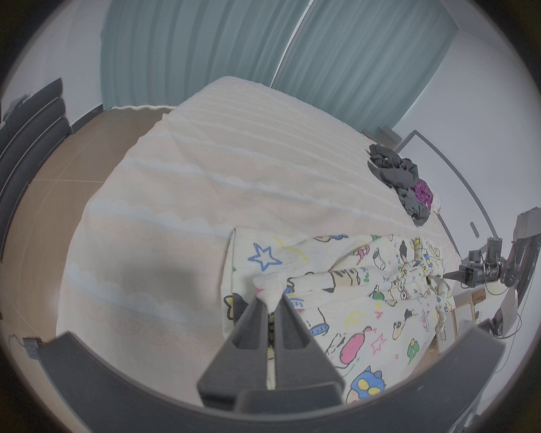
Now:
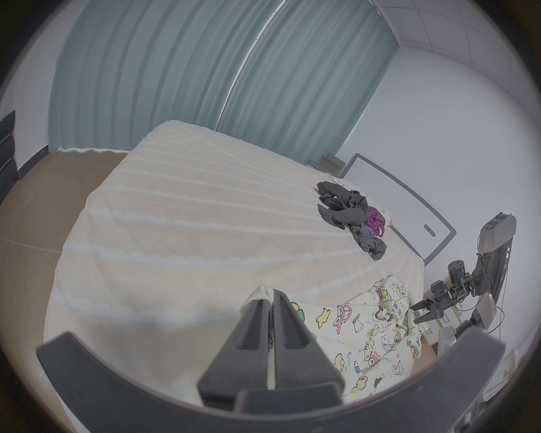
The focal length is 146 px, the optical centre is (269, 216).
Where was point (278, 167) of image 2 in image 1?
[332, 125]
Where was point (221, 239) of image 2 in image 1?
[280, 150]
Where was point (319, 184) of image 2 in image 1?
[371, 146]
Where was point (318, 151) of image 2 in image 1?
[375, 121]
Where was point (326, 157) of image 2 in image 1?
[382, 129]
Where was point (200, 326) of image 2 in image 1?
[256, 192]
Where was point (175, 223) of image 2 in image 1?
[242, 133]
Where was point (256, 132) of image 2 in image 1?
[310, 93]
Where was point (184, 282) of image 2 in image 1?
[248, 164]
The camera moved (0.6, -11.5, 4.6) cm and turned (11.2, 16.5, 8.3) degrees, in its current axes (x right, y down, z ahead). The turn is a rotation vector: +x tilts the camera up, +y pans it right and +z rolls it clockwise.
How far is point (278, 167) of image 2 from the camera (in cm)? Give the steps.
Match in image 1: (332, 125)
Lens distortion: too large to triangulate
Depth ≈ 85.2 cm
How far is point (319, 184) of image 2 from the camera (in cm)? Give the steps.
Match in image 1: (371, 146)
Lens distortion: too large to triangulate
Depth ≈ 79.9 cm
